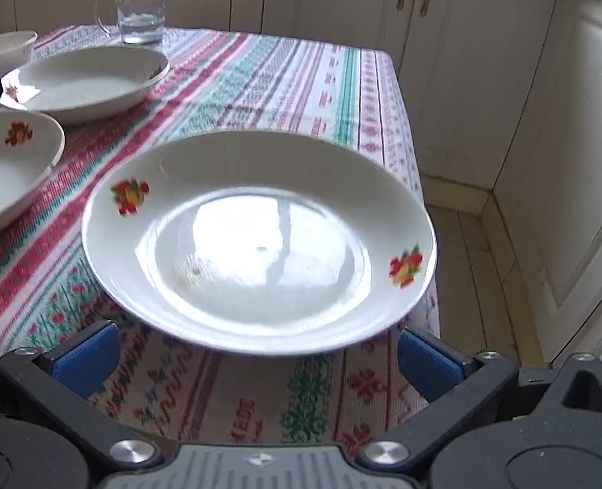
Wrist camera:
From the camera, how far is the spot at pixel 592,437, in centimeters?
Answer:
5.4
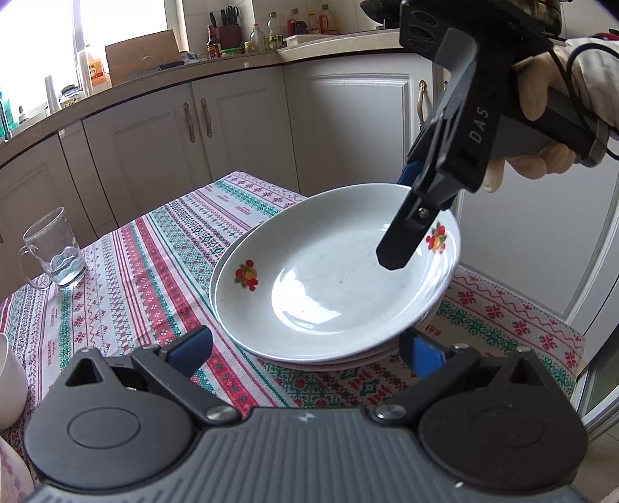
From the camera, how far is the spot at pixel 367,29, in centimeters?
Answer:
101.5
